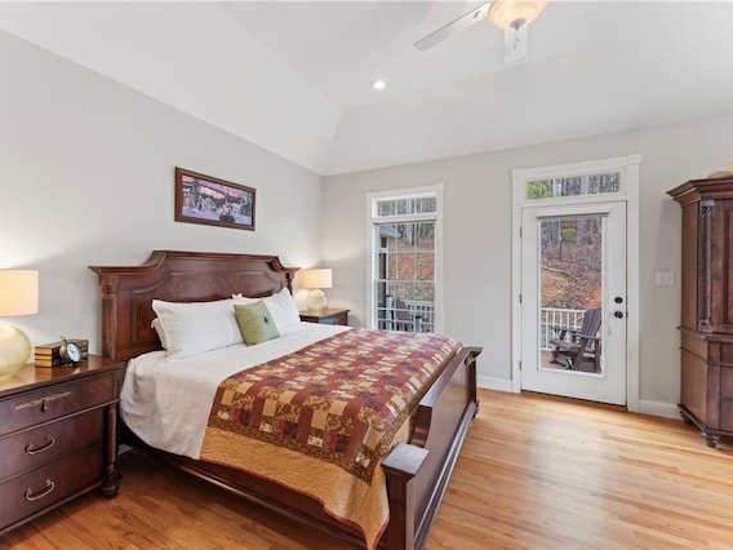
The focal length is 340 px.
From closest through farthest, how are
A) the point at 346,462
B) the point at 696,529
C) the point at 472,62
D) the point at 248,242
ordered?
the point at 346,462 < the point at 696,529 < the point at 472,62 < the point at 248,242

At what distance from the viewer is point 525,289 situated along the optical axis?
3.88m

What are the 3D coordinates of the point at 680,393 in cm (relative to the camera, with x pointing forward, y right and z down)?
(331, 287, 108)

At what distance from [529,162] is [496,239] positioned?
0.89 m

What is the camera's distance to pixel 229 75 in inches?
115

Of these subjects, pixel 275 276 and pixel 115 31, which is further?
pixel 275 276

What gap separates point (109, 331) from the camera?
2294 millimetres

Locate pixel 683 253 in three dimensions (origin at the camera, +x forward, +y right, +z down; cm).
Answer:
(328, 286, -19)

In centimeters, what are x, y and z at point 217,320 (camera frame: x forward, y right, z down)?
(263, -117, 36)

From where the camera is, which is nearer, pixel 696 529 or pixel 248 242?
pixel 696 529

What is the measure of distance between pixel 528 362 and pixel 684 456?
142 centimetres

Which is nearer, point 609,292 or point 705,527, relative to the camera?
point 705,527

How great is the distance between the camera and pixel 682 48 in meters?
2.86

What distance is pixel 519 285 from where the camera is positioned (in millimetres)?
3880

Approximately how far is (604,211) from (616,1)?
1.76 meters

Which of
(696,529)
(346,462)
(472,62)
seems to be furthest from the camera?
(472,62)

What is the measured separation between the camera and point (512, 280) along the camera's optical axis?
3.89 meters

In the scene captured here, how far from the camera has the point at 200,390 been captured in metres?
1.91

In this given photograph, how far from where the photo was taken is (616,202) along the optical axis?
351 cm

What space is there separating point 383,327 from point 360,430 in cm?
331

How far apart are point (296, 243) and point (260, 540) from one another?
326 centimetres

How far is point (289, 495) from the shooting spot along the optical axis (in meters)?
1.65

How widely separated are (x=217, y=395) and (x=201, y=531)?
0.69 m
